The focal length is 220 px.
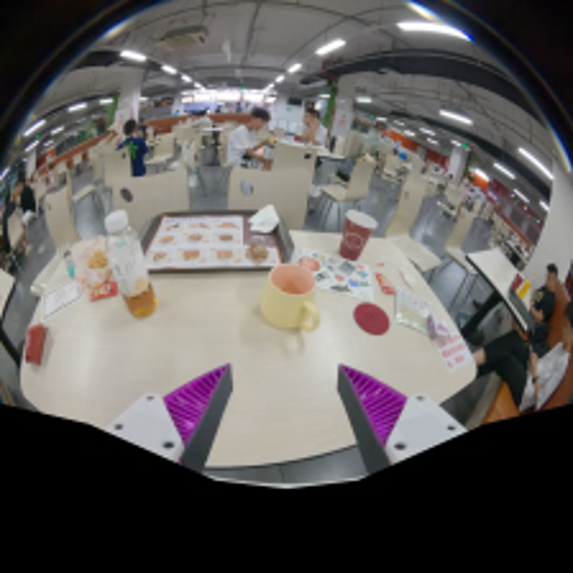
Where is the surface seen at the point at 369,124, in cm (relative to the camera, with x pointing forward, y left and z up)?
(585.0, -288.9, 564.6)

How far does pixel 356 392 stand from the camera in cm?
11.0

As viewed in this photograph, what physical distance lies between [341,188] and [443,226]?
122.39 inches

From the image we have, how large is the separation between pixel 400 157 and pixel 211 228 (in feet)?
21.265

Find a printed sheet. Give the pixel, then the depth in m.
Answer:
[205, 244], 0.551 m

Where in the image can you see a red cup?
[356,236]

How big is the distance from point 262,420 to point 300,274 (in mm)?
262

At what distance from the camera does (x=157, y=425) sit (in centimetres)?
6.8

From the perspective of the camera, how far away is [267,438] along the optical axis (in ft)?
0.855

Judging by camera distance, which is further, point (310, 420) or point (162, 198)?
point (162, 198)

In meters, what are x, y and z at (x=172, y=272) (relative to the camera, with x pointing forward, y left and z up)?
(0.464, 0.261, 0.030)

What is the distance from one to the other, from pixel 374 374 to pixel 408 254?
130.3cm

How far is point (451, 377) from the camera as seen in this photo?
0.363m

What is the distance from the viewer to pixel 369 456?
0.234 ft

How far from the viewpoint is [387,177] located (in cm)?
413.8

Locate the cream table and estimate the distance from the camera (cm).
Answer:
(257, 384), 32.2 cm

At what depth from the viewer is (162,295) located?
417mm

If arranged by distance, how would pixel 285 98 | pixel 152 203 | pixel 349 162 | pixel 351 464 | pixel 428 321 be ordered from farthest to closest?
pixel 285 98 > pixel 349 162 > pixel 351 464 > pixel 152 203 > pixel 428 321

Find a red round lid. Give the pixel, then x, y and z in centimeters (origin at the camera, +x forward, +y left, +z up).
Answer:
(374,321), at (45.8, -19.1, -7.7)

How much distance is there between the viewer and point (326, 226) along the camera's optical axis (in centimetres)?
257.3

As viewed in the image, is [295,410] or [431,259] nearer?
[295,410]
